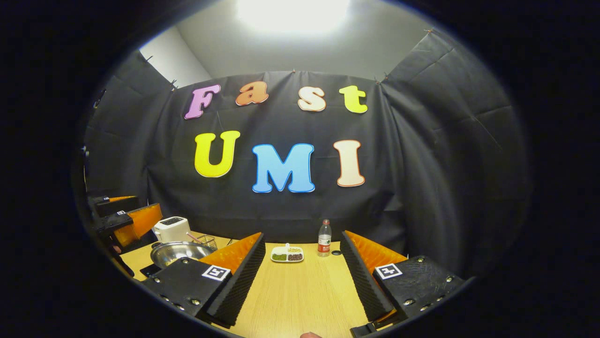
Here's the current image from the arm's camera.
the spot at pixel 343,90 depth (from camera):
86 cm
the spot at pixel 249,159 distance from viewpoint:
81 cm
the spot at pixel 353,220 camera distance:
78 cm
estimated 3D distance, the spot at pixel 343,151 to the spot at pixel 368,116:
34 cm
the spot at pixel 393,146 range from camera:
75 cm
